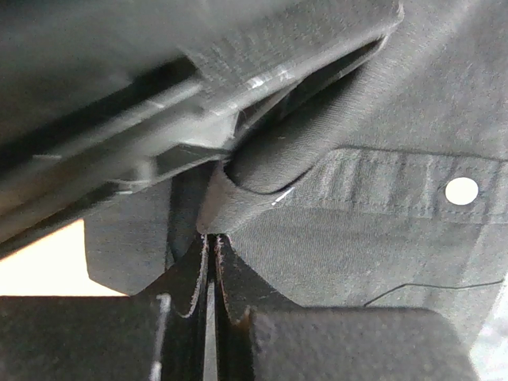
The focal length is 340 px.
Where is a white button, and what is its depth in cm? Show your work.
Position in the image: (461, 190)
Opposite edges: (444, 191), (478, 191)
Size in pixels = 478 - 444 = 34 px
True size: about 1.7 cm
Distance = focal length * true size / size in pixels = 340 * 1.7 / 34 = 17.0 cm
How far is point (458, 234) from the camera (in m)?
0.177
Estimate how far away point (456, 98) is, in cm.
15.5
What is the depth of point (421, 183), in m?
0.166
